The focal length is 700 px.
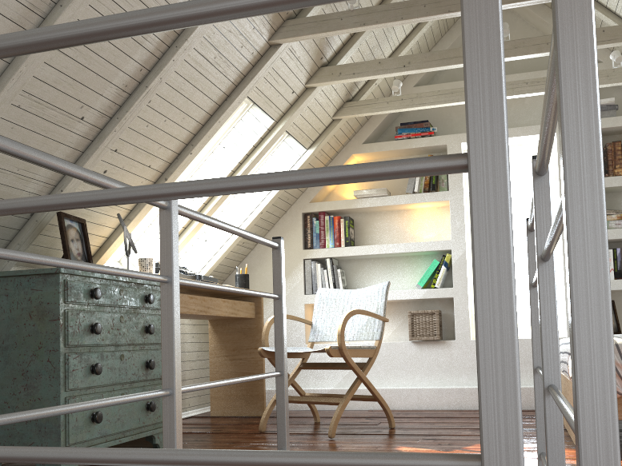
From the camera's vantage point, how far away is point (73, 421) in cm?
246

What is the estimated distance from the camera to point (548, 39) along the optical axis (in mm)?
3606

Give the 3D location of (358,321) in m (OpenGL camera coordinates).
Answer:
(0.26, -0.49, -3.86)

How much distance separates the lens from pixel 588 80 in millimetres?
626

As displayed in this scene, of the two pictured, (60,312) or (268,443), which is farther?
(268,443)

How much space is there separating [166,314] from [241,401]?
3058 mm

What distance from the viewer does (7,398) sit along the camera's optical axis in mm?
2489

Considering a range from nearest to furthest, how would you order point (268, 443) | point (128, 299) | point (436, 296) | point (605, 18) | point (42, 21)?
1. point (42, 21)
2. point (128, 299)
3. point (268, 443)
4. point (605, 18)
5. point (436, 296)

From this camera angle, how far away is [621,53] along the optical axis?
4.55 metres

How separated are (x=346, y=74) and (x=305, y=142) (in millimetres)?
701

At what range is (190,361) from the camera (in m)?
4.67

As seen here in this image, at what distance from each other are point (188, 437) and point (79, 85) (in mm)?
1840

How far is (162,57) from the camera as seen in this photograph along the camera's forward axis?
9.43ft

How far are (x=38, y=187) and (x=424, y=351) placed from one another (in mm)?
2771

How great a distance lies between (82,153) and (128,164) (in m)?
0.32

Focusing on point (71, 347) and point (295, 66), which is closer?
point (71, 347)

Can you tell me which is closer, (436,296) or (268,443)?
(268,443)

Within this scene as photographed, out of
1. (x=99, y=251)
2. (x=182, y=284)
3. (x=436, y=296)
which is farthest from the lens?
(x=436, y=296)

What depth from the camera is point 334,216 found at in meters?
5.06

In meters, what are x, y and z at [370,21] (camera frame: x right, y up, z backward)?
(0.26, 0.94, -3.24)

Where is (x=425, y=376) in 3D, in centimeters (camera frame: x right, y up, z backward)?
(77, -96, -465)

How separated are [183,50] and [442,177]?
2418 mm

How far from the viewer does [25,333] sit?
2503 millimetres
